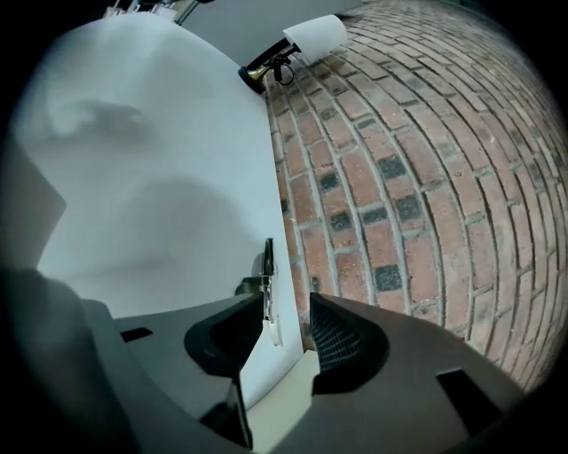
camera range gap point (291, 123) over point (396, 211) (cm): 14.5
point (184, 253) or point (274, 175) in front: point (184, 253)
camera range to point (214, 139) (cm): 18.8
farther from camera (point (247, 197) vs point (278, 134)): point (278, 134)
point (396, 211) ↔ point (291, 123) distance (cm): 34.4
